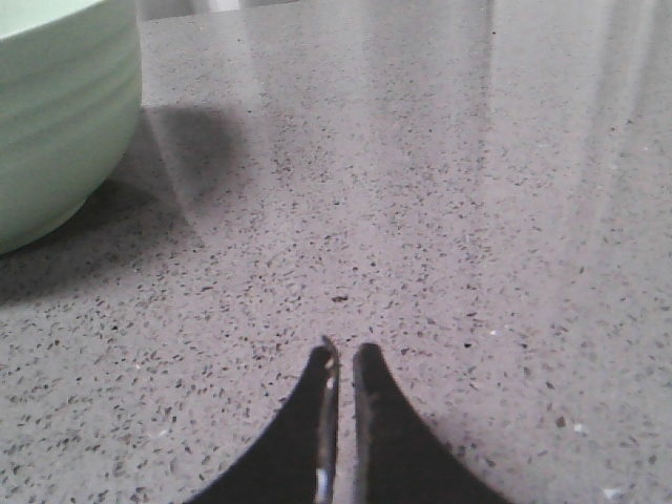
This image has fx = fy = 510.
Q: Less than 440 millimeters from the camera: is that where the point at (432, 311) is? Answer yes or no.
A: yes
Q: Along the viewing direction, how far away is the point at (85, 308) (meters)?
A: 0.205 meters
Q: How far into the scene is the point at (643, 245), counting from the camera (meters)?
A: 0.198 meters
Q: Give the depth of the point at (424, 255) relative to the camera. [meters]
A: 0.207 meters
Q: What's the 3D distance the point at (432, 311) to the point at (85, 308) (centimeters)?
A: 13.5 centimeters
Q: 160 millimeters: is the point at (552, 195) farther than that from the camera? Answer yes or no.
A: yes
